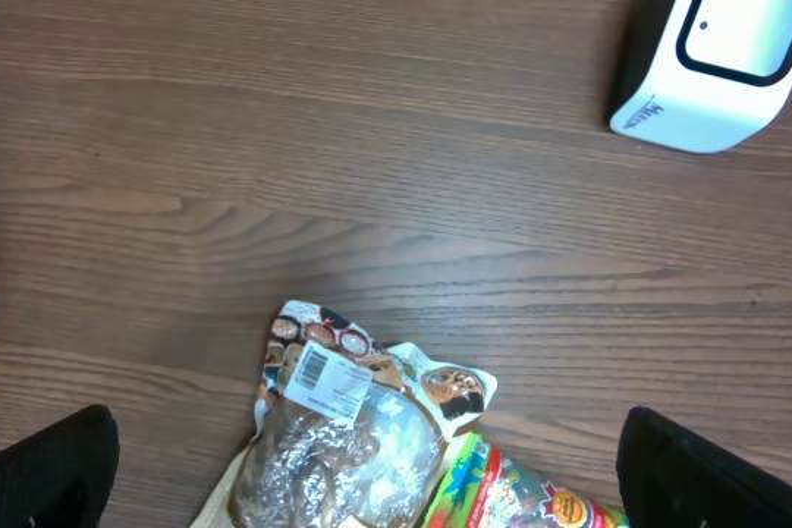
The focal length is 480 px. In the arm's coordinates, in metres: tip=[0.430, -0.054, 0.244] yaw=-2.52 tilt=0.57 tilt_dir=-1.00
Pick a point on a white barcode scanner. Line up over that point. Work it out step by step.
White barcode scanner: at (716, 50)
Where the gripper would land: (348, 354)
Error right in the image ≈ 0.228 m
Error up in the image ≈ 0.192 m
Image right, in the arm's axes = (cos(yaw), sin(yaw)) = (cos(-2.52), sin(-2.52)) = (-0.813, -0.582)
Image up, in the arm's axes = (-sin(yaw), cos(yaw)) = (0.582, -0.813)
Move = error right × image right + error up × image up = 0.228 × (-0.813, -0.582) + 0.192 × (0.582, -0.813) = (-0.074, -0.289) m
Goal = tip + move = (0.430, -0.054) + (-0.074, -0.289) = (0.356, -0.343) m
Distance to move = √((-0.074)² + (-0.289)²) = 0.298 m
Lined up before the move (within 0.02 m)? 0.298 ≥ 0.02, so no
